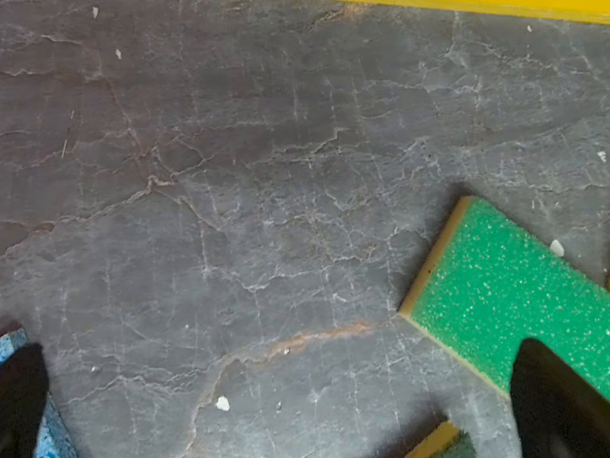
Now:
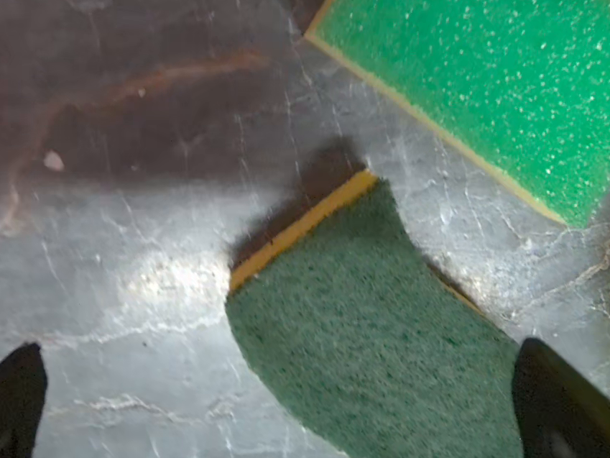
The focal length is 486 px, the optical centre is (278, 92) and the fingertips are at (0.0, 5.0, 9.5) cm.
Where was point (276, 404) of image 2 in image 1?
out of view
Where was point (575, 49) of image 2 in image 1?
[592, 334]
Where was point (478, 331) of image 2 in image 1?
out of view
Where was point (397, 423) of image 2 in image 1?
out of view
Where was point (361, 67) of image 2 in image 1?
[442, 342]
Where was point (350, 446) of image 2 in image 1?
out of view
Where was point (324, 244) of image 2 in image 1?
out of view
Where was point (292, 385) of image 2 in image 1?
out of view
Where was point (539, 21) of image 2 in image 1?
[563, 312]
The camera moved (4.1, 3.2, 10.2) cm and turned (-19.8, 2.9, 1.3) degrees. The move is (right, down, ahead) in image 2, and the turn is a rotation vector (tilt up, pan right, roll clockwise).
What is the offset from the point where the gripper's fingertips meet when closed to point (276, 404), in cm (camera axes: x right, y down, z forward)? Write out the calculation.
In image 1: out of view, so can't triangulate
Estimated depth ≈ 18.3 cm
Right of the camera ≈ -0.1 cm
Down from the camera ≈ 11.0 cm
Offset = (right, down, depth) − fingertips = (-0.1, 11.0, 18.3) − (0.0, 5.0, 9.5) = (-0.1, 6.0, 8.8) cm
Would the fingertips close on that exact spot? no
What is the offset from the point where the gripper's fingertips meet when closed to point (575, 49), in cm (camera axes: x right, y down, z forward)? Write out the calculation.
In image 1: (592, 334)
Lens distortion: small, but non-square pixels can throw off triangulation
Estimated depth ≈ 16.3 cm
Right of the camera = (x − centre x) × depth ÷ focal length = (575 − 278) × 16.3 ÷ 486 = 10.0 cm
Down from the camera = (y − centre y) × depth ÷ focal length = (49 − 92) × 16.3 ÷ 486 = -1.4 cm
Offset = (right, down, depth) − fingertips = (10.0, -1.4, 16.3) − (0.0, 5.0, 9.5) = (10.0, -6.4, 6.8) cm
Would the fingertips close on that exact spot? no
